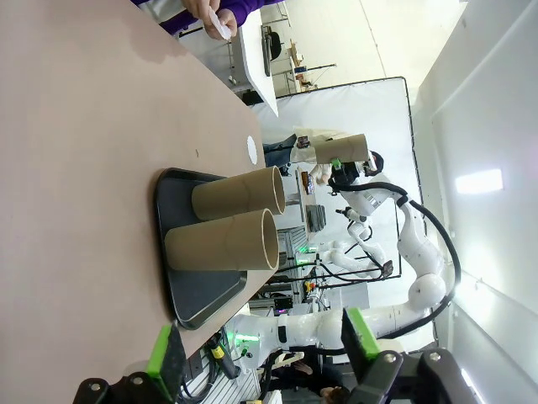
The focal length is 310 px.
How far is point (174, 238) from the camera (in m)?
0.43
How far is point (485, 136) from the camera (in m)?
2.32
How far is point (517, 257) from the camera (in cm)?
186.5
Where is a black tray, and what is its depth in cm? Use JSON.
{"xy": [197, 294], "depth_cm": 50.8}
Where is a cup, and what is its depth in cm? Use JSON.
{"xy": [239, 241], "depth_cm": 38.4}
